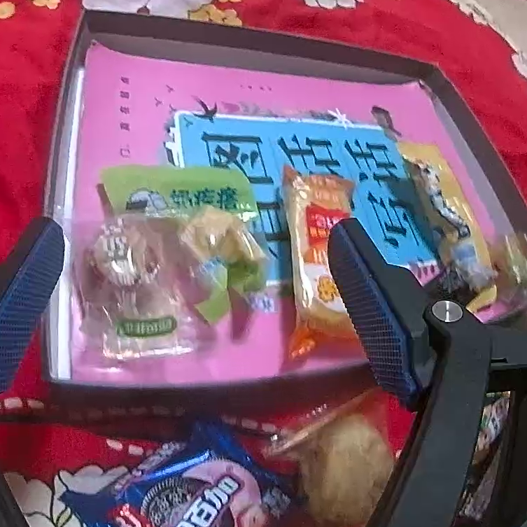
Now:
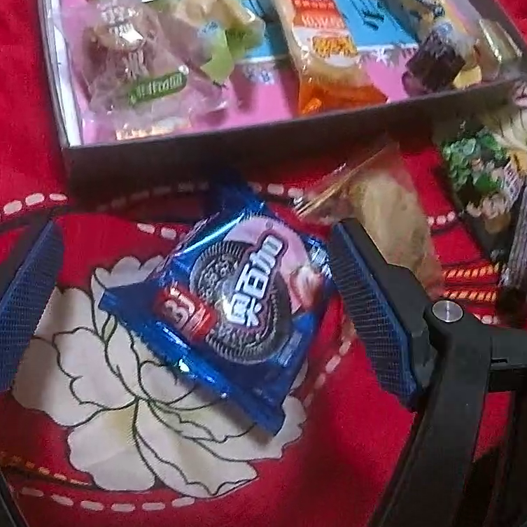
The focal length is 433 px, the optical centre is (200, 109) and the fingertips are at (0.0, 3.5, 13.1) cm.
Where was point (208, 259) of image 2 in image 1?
[163, 489]
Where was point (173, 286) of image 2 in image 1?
[125, 507]
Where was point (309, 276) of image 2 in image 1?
[257, 515]
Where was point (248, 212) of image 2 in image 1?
[211, 454]
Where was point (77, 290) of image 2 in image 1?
[41, 482]
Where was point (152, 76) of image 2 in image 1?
[142, 317]
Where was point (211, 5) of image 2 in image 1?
[220, 238]
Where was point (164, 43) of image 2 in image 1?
[164, 273]
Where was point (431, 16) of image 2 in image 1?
[455, 236]
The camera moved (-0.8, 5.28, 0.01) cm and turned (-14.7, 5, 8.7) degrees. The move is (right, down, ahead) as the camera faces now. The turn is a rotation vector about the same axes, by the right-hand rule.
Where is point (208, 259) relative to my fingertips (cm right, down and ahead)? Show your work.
Match in image 1: (163, 489)
Lens distortion: too large to triangulate
Depth ≈ 13.7 cm
Right of the camera ≈ 0.3 cm
Down from the camera ≈ 5.0 cm
Offset = (right, down, depth) - fingertips = (0.3, 5.0, 13.7) - (0.0, 3.5, 13.1) = (0.3, 1.5, 0.6) cm
Is that point where the fingertips would close? maybe
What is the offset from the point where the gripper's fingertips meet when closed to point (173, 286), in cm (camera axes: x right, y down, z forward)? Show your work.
Match in image 1: (125, 507)
Lens distortion: too large to triangulate
Depth ≈ 12.9 cm
Right of the camera ≈ -0.9 cm
Down from the camera ≈ 5.6 cm
Offset = (right, down, depth) - fingertips = (-0.9, 5.6, 12.9) - (0.0, 3.5, 13.1) = (-0.9, 2.1, -0.2) cm
Is that point where the fingertips would close? no
